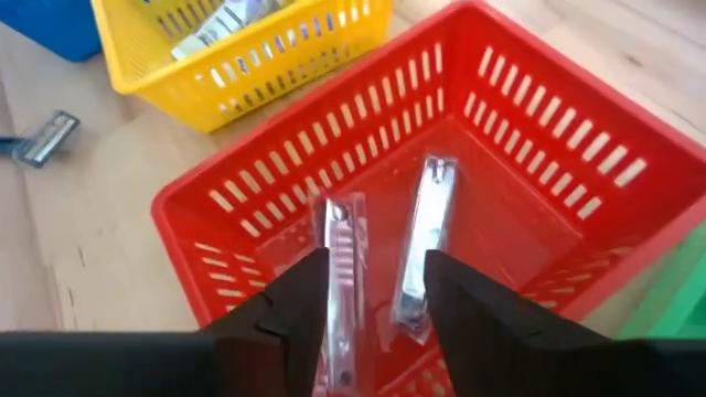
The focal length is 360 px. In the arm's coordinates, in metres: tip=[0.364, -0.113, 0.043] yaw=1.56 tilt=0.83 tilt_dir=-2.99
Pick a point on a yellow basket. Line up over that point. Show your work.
Yellow basket: pixel (210, 87)
Spot straight below the gripper: (394, 292)
Error right in the picture ≈ -0.085 m
Error up in the picture ≈ 0.099 m
Picture right, in the arm's axes = (cos(yaw), sin(yaw)) = (cos(1.56), sin(1.56)) = (0.011, 1.000)
Picture up, in the arm's axes = (-sin(yaw), cos(yaw)) = (-1.000, 0.011)
Move = error right · picture right + error up · picture up = -0.085 · (0.011, 1.000) + 0.099 · (-1.000, 0.011) = (-0.100, -0.084) m
New position = tip + move = (0.364, -0.113) + (-0.100, -0.084) = (0.264, -0.197) m
Length of the move = √((-0.100)² + (-0.084)²) = 0.131 m
Lined up before the move (within 0.02 m)? 0.131 ≥ 0.02, so no
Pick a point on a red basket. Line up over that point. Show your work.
Red basket: pixel (581, 189)
Spot straight below the gripper: (394, 292)
Error right in the picture ≈ 0.080 m
Error up in the picture ≈ 0.037 m
Picture right, in the arm's axes = (cos(yaw), sin(yaw)) = (cos(1.56), sin(1.56)) = (0.011, 1.000)
Picture up, in the arm's axes = (-sin(yaw), cos(yaw)) = (-1.000, 0.011)
Move = error right · picture right + error up · picture up = 0.080 · (0.011, 1.000) + 0.037 · (-1.000, 0.011) = (-0.036, 0.080) m
New position = tip + move = (0.364, -0.113) + (-0.036, 0.080) = (0.328, -0.033) m
Length of the move = √((-0.036)² + 0.080²) = 0.088 m
Lined up before the move (within 0.02 m)? 0.088 ≥ 0.02, so no
